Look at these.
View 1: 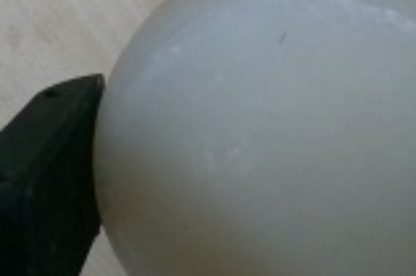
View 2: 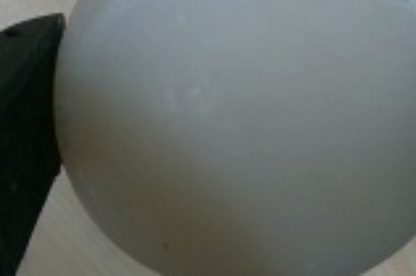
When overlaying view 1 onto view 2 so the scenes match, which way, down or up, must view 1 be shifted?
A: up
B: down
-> A
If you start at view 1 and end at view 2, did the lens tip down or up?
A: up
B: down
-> B
